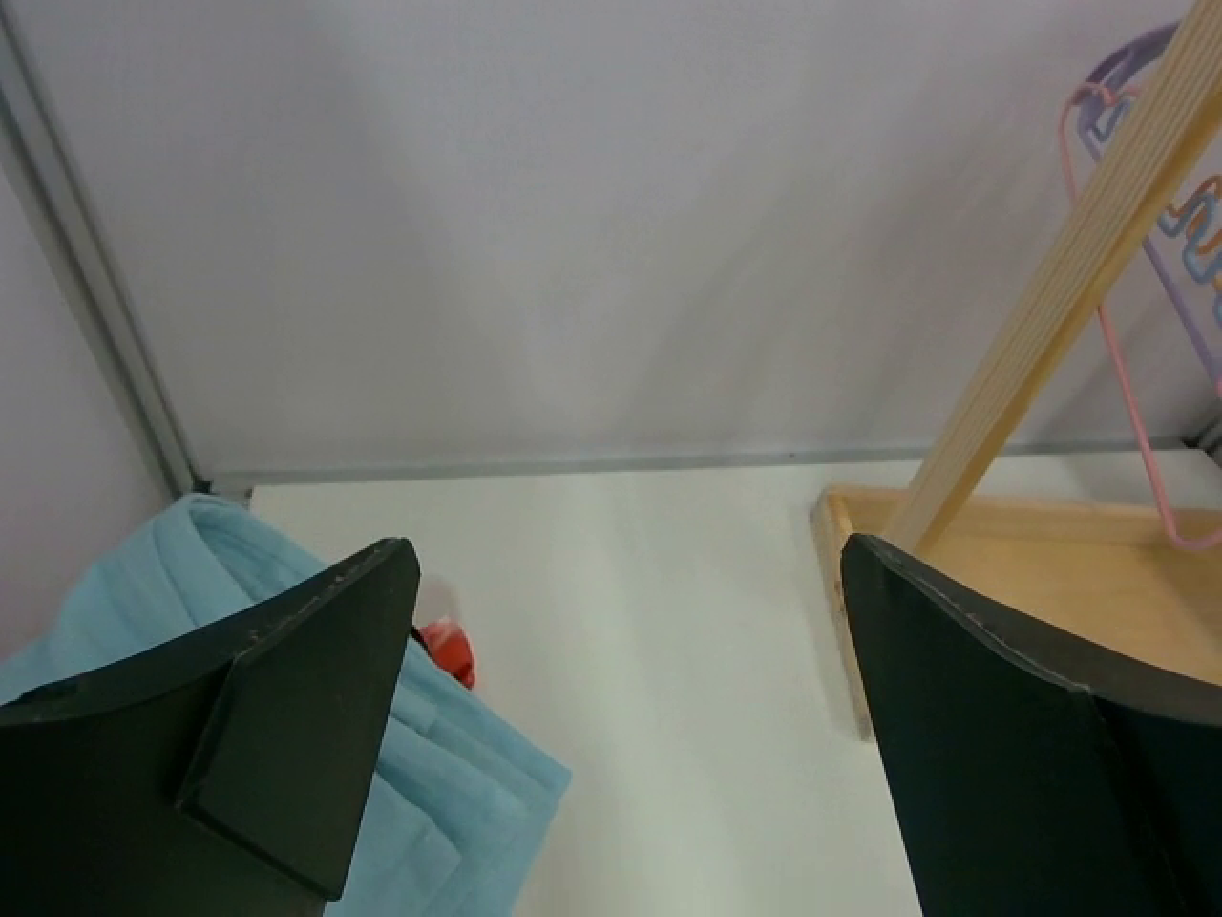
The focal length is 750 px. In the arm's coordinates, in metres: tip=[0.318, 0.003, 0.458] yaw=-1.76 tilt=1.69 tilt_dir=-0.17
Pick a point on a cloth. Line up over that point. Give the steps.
Cloth: at (464, 797)
Spot straight below the gripper: below the image
Gap right in the image ~ -0.051 m
Gap up in the image ~ 0.052 m
Image right, in the arm's axes = (cos(yaw), sin(yaw)) = (cos(-1.76), sin(-1.76)) = (-0.188, -0.982)
Image up, in the arm's axes = (-sin(yaw), cos(yaw)) = (0.982, -0.188)
Move = gap right * image right + gap up * image up = -0.051 * (-0.188, -0.982) + 0.052 * (0.982, -0.188) = (0.061, 0.040) m
Target = tip + move = (0.318, 0.003) + (0.061, 0.040) = (0.379, 0.043) m
Distance to move = sqrt(0.061**2 + 0.040**2) = 0.073 m
Lined up to begin with (within 0.02 m)? 0.073 >= 0.02, so no
